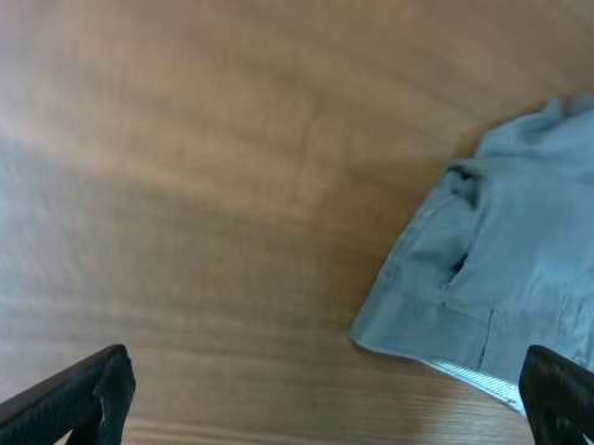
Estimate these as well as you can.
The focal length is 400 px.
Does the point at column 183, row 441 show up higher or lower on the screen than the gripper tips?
Lower.
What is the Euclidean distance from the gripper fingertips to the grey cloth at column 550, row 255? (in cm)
~31.0 cm.
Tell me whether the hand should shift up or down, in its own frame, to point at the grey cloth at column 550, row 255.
Down.
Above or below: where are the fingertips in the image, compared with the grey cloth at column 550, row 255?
Below.
